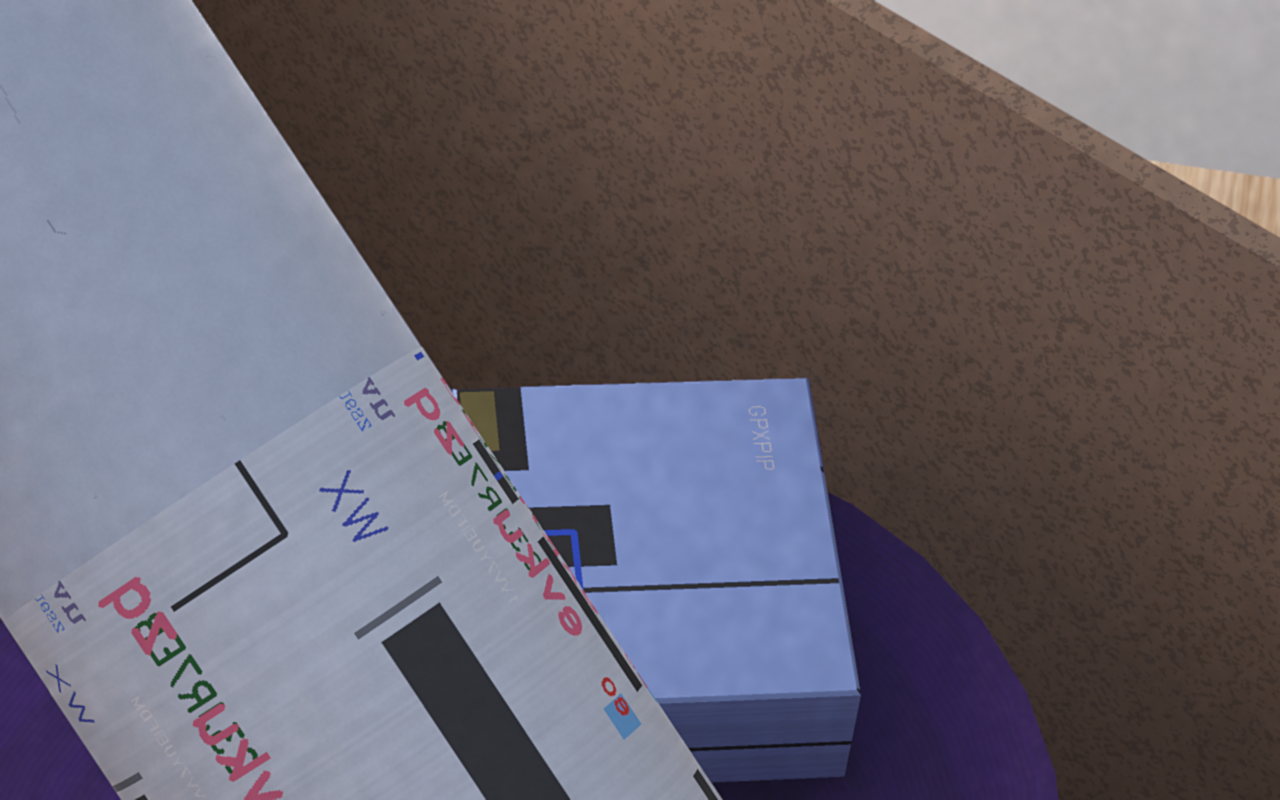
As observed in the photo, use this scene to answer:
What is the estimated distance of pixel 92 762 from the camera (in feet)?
2.627

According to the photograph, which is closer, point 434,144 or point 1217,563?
point 1217,563

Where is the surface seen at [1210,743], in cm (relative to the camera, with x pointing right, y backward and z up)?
(13.1, -86.7, -7.9)

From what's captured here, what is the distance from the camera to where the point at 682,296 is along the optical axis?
90.3 cm

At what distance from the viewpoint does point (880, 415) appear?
2.876 ft

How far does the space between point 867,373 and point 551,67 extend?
103 mm

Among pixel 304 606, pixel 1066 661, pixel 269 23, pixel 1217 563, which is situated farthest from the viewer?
pixel 269 23

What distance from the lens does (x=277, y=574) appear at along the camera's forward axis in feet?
2.060

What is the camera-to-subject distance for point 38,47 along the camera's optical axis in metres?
0.631

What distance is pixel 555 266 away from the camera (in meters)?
0.934

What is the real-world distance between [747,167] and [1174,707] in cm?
15.8

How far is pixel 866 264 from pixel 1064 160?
81 mm

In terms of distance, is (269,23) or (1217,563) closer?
(1217,563)

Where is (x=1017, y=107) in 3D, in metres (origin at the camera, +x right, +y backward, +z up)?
(0.077, -0.777, 0.060)

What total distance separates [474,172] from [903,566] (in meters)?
0.187

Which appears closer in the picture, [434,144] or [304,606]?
[304,606]

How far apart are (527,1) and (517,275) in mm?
98

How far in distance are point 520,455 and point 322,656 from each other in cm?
15.9

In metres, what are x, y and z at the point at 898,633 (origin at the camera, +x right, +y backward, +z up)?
(0.054, -0.793, -0.049)

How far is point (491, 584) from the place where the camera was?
64.3 centimetres

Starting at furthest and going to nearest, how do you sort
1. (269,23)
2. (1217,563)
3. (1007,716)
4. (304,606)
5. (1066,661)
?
(269,23), (1066,661), (1217,563), (1007,716), (304,606)

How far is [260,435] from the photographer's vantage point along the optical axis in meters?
0.630

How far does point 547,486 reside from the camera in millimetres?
777
